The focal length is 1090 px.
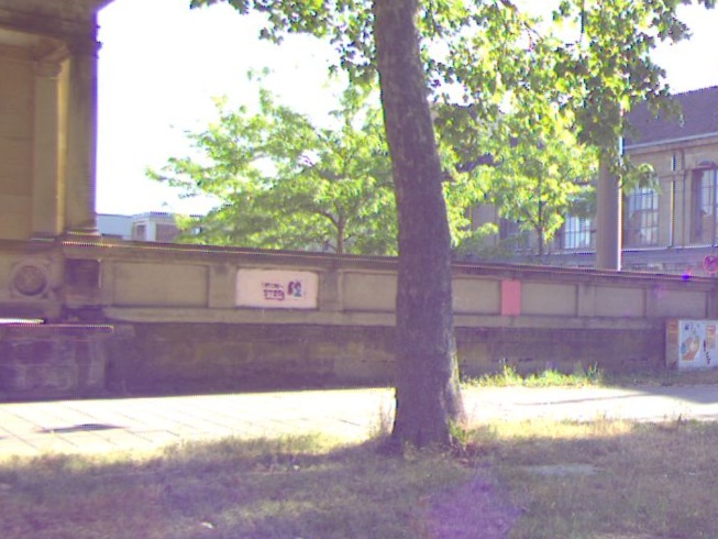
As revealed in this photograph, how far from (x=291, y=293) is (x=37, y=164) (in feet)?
11.4

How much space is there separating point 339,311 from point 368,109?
7.92 meters

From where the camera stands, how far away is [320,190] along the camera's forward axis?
21.9 m

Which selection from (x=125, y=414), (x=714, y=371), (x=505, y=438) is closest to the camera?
(x=505, y=438)

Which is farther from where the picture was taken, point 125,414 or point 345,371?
point 345,371

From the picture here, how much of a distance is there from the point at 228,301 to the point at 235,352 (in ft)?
2.07

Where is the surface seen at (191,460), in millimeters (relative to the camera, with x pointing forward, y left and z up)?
(8484, 1194, -1369)

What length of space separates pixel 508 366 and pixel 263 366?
3.77 metres

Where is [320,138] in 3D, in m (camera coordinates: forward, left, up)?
(22.30, 0.66, 2.47)

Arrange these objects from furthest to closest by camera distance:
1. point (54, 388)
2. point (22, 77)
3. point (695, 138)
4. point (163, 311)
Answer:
1. point (695, 138)
2. point (22, 77)
3. point (163, 311)
4. point (54, 388)

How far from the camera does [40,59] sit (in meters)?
15.1

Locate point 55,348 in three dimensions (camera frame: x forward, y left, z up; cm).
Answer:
(1330, 333, -87)

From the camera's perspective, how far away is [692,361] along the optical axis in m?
17.8

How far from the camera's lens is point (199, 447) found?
9.02m

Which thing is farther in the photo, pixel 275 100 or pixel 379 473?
pixel 275 100

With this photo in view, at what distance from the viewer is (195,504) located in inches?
270

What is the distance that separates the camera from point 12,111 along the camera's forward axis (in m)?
15.0

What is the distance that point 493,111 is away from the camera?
13.1 m

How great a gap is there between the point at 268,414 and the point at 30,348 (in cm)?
325

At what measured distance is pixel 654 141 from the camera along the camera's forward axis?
43.5 metres

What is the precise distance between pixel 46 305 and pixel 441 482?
700 cm

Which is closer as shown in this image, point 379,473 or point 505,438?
point 379,473

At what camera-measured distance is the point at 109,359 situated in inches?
542
